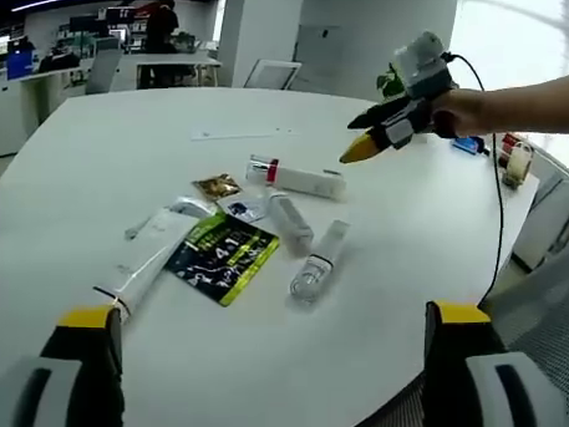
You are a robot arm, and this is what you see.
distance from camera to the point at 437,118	289 millimetres
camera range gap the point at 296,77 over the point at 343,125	2821 millimetres
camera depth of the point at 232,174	449 millimetres
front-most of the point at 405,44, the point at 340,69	the point at 405,44
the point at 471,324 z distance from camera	73 millimetres
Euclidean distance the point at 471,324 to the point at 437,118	302 millimetres
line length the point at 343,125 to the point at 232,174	552 millimetres
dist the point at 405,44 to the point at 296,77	1904 millimetres
